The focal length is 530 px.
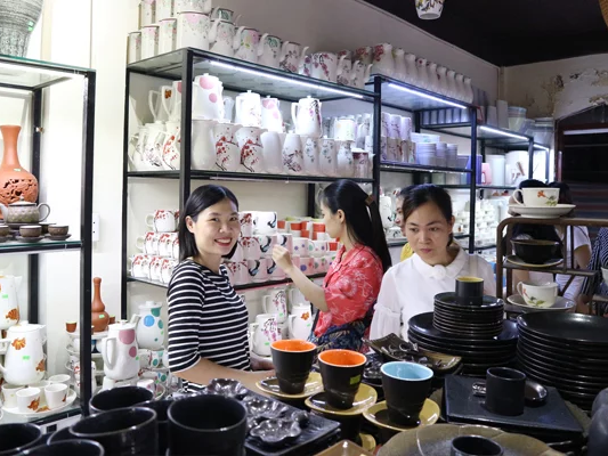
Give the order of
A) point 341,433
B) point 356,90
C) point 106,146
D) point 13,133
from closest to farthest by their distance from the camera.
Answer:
1. point 341,433
2. point 13,133
3. point 106,146
4. point 356,90

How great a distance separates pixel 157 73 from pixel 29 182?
85cm

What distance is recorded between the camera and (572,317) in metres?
1.25

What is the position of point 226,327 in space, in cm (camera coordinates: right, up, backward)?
(-25, -32, -170)

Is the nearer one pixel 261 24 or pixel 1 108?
pixel 1 108

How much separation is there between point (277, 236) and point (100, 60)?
1.07 meters

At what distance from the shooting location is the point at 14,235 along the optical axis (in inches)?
65.0

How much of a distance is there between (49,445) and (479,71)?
5324 millimetres

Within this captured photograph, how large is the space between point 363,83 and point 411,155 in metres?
0.63

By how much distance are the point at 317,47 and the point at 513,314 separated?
2.21 meters

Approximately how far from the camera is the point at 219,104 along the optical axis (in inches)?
86.2

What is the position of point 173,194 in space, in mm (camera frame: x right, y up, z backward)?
(-623, 161, -2543)

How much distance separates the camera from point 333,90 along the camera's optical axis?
9.07 ft

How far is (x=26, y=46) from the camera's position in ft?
5.62

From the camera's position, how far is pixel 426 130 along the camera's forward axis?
13.9 ft

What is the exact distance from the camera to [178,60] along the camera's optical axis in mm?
2199

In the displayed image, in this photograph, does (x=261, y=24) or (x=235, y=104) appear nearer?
(x=235, y=104)

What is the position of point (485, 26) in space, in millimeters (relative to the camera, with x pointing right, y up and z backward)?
(1625, 1803, -4723)

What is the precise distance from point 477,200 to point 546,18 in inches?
66.2

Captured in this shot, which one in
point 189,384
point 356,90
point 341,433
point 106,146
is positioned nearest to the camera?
point 341,433

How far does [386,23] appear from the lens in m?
3.78

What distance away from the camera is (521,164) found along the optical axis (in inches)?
191
